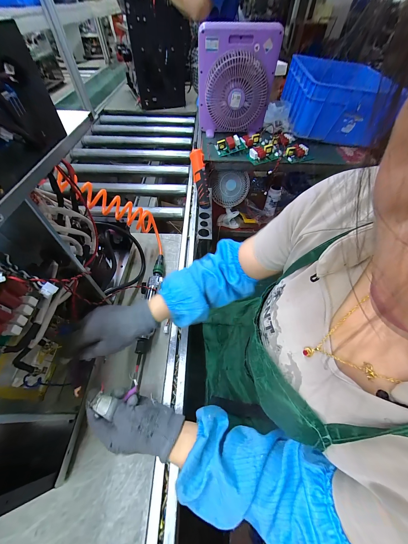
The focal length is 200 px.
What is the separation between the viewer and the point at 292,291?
0.828ft

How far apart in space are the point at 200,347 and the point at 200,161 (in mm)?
614

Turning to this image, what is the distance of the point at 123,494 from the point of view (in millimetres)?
312

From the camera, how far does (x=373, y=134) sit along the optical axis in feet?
2.893

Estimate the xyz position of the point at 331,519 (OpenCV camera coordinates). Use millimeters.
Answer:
(128, 249, 201)

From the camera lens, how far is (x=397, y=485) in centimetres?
14.9

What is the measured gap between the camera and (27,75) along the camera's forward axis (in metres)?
0.240

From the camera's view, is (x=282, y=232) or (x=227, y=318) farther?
(x=227, y=318)

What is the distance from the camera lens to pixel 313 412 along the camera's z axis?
0.674ft

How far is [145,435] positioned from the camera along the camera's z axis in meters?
0.272

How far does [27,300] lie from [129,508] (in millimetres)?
346

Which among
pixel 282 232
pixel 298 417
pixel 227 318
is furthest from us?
pixel 227 318

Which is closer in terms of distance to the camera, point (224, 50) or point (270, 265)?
point (270, 265)

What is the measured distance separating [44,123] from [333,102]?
105.0cm

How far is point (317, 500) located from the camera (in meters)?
0.209

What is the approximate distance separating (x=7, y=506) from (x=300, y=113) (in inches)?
53.68

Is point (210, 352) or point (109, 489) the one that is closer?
point (109, 489)

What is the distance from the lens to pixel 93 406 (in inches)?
11.03

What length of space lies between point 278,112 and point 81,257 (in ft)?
4.054

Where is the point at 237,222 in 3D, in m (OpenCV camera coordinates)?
(0.196, -0.288, 1.159)

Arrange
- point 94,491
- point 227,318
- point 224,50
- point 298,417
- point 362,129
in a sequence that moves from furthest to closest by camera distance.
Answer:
point 362,129 → point 224,50 → point 227,318 → point 94,491 → point 298,417

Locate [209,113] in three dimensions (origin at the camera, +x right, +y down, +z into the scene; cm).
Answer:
(2.6, -70.7, 89.4)

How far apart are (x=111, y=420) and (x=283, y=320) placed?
0.910ft
